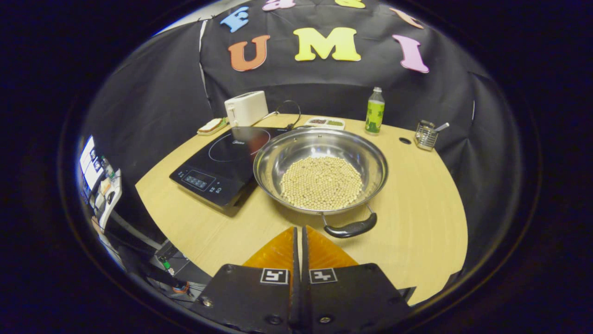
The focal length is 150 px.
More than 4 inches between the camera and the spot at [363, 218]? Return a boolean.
true
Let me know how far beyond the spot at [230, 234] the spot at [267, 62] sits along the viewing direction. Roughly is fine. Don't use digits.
fifteen inches
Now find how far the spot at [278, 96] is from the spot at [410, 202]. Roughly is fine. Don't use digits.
thirty-four inches
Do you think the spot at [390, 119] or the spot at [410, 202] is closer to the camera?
the spot at [410, 202]
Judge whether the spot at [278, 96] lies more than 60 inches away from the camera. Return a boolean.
false
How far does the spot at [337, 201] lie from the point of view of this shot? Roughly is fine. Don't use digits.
eleven inches
